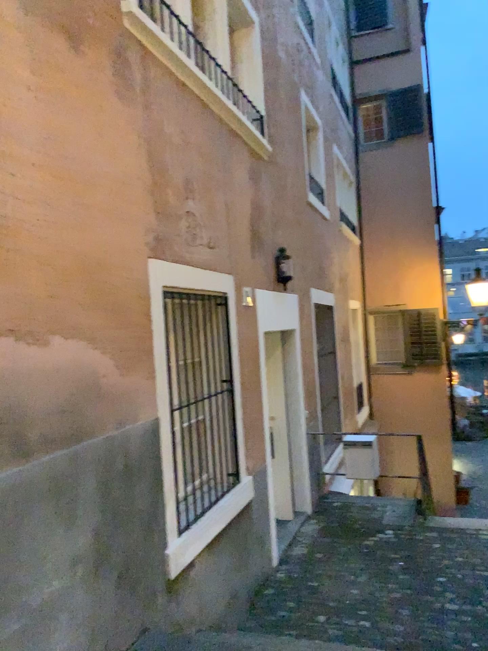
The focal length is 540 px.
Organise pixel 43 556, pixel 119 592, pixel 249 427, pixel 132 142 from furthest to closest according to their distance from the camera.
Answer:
pixel 249 427, pixel 132 142, pixel 119 592, pixel 43 556

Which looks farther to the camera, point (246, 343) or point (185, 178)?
point (246, 343)

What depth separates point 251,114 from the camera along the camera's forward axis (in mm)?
4785

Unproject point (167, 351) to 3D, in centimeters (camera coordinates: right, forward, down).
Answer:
(-44, 315, 19)

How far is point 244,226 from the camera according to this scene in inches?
176

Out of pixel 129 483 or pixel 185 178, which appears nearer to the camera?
pixel 129 483

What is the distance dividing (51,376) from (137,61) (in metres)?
1.84

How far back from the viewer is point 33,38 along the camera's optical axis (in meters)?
2.15

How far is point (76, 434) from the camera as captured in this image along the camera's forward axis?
7.34 ft

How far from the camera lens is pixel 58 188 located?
7.31 feet

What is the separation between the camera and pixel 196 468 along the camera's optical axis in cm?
342

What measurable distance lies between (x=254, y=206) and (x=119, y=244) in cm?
231

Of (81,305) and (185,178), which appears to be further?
(185,178)

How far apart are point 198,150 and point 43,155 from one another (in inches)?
65.4

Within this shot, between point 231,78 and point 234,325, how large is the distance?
233 cm

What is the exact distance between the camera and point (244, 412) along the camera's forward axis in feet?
13.9

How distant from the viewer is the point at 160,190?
310 cm

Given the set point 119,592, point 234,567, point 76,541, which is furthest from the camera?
point 234,567

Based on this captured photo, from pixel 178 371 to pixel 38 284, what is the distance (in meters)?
1.49

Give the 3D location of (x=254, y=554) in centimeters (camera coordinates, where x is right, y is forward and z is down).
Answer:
(9, 420, 183)

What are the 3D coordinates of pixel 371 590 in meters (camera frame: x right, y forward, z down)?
(0.98, 4.13, 2.08)

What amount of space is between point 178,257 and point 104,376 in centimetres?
107

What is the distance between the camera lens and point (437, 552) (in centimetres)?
478
